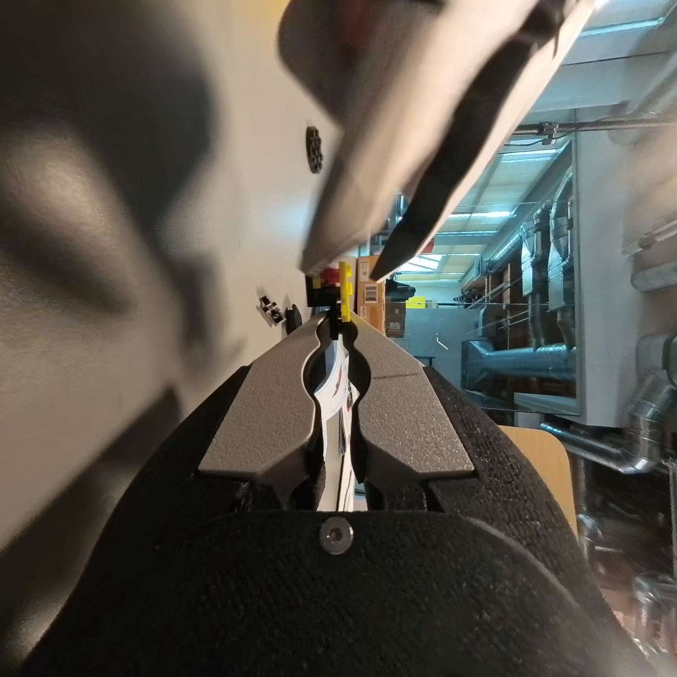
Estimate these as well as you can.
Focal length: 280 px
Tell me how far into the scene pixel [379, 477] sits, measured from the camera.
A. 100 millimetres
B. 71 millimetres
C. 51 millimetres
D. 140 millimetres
B
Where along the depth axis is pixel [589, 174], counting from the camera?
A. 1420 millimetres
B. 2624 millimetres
B
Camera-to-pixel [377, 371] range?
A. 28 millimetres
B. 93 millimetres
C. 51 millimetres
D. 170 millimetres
B
